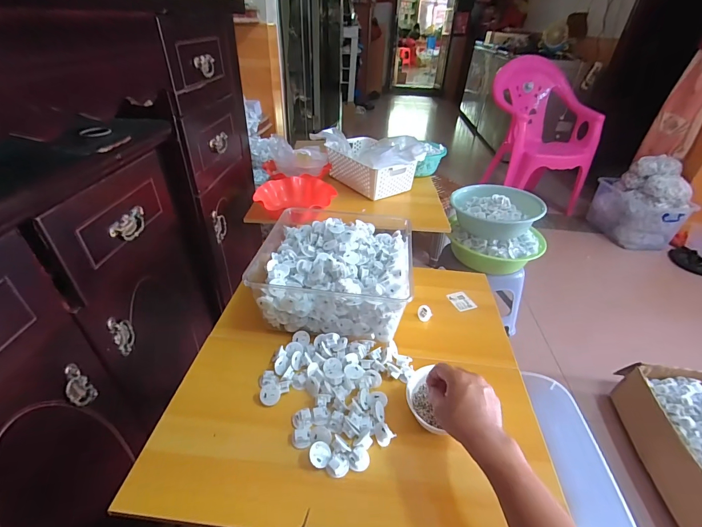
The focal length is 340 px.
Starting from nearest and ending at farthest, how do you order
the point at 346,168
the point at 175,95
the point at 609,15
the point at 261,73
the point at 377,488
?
the point at 377,488 < the point at 175,95 < the point at 346,168 < the point at 261,73 < the point at 609,15

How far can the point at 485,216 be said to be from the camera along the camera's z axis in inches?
43.13

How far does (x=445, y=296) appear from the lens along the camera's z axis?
0.79 metres

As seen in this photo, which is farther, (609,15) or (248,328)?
(609,15)

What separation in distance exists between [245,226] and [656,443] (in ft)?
4.19

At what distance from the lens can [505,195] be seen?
113.1cm

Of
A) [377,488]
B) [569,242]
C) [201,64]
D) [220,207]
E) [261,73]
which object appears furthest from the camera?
[569,242]

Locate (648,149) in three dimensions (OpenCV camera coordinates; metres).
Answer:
(1.544, -0.590, 1.774)

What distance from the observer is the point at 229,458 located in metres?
0.49

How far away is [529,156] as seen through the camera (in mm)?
1861

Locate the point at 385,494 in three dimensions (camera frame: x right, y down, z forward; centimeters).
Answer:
(4.7, 31.4, 46.4)

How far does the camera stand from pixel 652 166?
168.5 cm

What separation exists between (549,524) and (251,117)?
1.59 metres

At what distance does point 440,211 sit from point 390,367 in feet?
2.13

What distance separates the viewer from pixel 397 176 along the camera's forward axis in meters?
1.06

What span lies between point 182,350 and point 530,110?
214.5 cm

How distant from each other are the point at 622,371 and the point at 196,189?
1345mm

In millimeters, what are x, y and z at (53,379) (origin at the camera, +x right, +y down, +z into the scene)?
(-444, 173, 509)

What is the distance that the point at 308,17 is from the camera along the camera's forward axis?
2092 millimetres

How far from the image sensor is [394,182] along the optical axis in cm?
106.6

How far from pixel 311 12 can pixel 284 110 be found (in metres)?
0.74

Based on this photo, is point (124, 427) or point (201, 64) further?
point (201, 64)

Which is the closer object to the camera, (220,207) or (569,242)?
(220,207)
